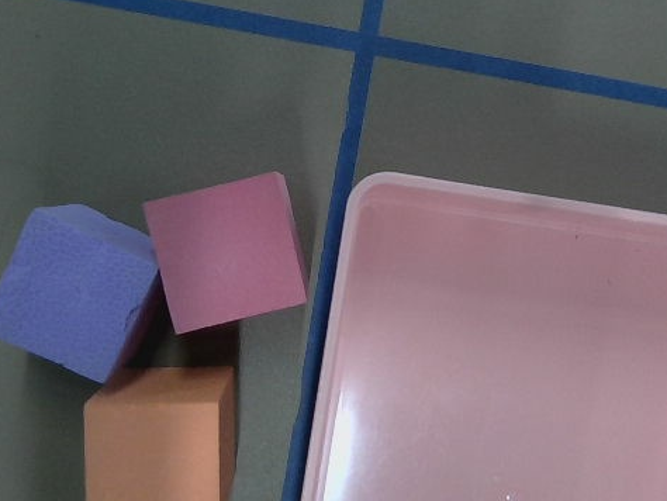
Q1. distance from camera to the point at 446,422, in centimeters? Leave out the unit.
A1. 35.8

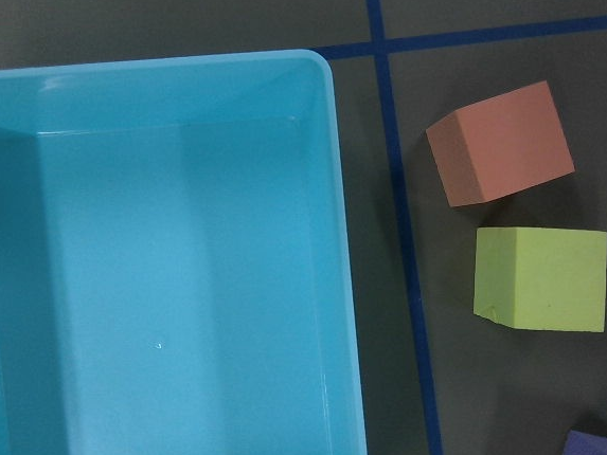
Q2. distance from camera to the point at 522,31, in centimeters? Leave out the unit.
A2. 37.2

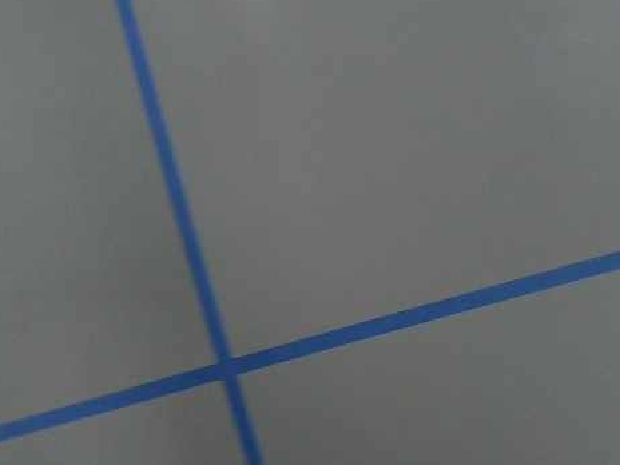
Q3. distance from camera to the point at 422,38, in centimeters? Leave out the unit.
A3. 38.4

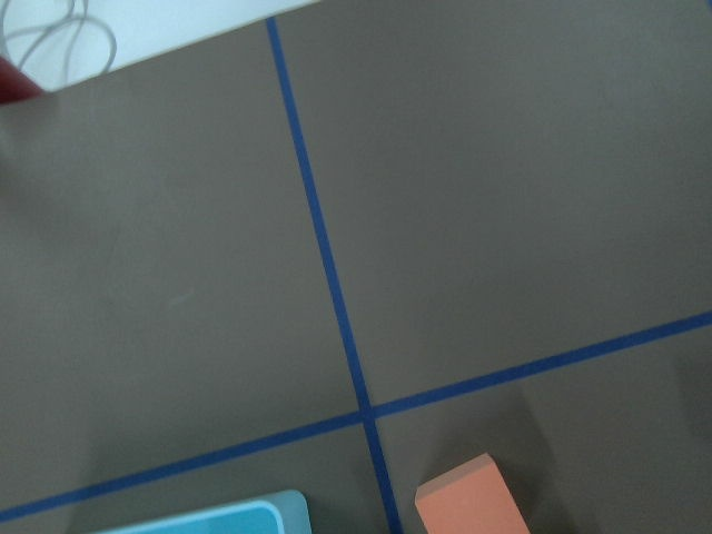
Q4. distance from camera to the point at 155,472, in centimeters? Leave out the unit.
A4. 45.1

